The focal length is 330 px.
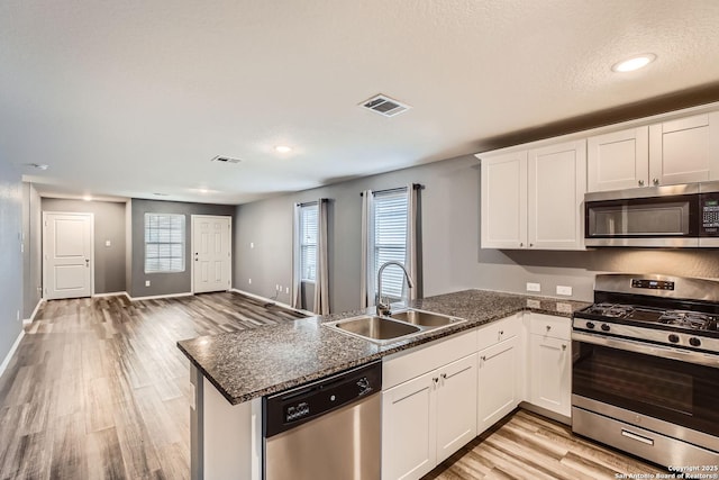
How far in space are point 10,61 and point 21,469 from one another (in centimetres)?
247

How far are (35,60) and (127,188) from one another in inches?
200

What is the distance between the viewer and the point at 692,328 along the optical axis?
1959 millimetres

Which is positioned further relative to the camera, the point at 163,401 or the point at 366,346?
the point at 163,401

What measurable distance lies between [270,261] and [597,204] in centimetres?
647

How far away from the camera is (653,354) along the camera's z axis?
6.78 feet

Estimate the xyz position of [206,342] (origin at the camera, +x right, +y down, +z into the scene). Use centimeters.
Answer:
(-82, 55, 178)

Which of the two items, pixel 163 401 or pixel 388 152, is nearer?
pixel 163 401

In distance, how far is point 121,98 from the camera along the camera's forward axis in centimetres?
230

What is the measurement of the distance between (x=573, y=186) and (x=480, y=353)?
1570mm

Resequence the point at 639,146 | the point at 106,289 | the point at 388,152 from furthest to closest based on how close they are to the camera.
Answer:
the point at 106,289, the point at 388,152, the point at 639,146

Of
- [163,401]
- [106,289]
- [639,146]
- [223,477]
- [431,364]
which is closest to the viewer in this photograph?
[223,477]

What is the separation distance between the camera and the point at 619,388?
224 centimetres

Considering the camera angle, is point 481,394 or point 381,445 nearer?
point 381,445

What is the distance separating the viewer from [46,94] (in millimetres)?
2230

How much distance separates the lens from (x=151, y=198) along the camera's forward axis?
7.75 meters

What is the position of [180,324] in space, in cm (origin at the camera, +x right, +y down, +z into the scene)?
(-310, 146, 575)

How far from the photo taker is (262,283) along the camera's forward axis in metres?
7.98

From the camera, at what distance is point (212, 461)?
4.91ft

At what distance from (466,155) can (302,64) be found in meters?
2.40

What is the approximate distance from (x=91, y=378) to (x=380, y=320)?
332cm

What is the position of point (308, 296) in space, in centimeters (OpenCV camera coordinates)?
(-98, 108, 637)

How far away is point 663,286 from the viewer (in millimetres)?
2451
